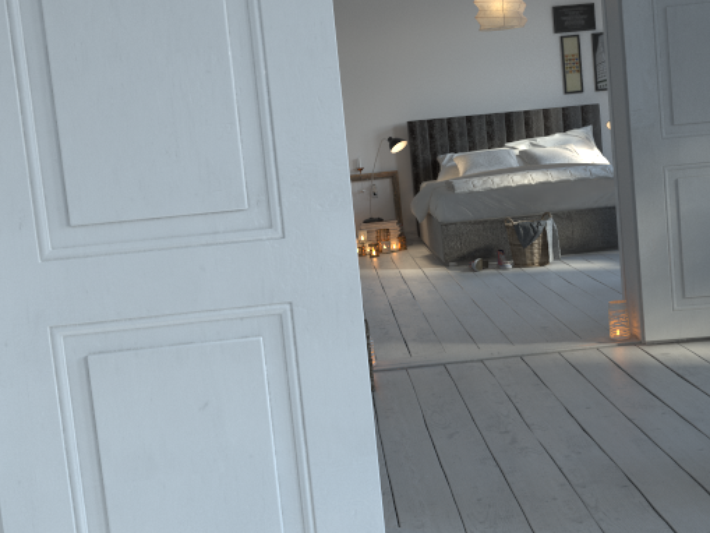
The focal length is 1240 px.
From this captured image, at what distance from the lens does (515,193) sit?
342 inches

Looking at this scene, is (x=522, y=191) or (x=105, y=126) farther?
(x=522, y=191)

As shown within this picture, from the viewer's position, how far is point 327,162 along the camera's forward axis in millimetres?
2150

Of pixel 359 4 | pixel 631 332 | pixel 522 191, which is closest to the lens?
pixel 631 332

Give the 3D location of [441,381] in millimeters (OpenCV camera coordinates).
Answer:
(352, 468, 5009)

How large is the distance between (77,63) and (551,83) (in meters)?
9.04

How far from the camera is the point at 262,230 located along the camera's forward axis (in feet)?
7.10

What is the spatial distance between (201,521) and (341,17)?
29.1 feet

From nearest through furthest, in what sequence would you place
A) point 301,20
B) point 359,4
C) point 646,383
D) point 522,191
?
point 301,20
point 646,383
point 522,191
point 359,4

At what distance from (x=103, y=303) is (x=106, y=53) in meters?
0.43

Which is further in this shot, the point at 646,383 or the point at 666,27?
the point at 666,27

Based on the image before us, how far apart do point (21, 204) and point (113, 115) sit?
0.22 meters

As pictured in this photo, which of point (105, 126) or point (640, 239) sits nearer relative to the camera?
point (105, 126)

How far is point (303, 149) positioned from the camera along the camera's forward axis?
2145mm

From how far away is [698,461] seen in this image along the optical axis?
140 inches

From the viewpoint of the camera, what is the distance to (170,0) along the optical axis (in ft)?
6.93

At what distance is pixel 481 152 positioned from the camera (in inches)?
399

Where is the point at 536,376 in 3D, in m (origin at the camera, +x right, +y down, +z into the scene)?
(0.73, 0.44, 4.94)

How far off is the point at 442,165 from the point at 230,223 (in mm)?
8343

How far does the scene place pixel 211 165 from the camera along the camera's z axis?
214cm

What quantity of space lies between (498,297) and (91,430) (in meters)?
5.07

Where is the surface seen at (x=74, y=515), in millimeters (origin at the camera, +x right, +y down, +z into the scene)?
(-494, 440, 2210)

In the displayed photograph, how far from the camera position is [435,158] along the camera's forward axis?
1067 centimetres
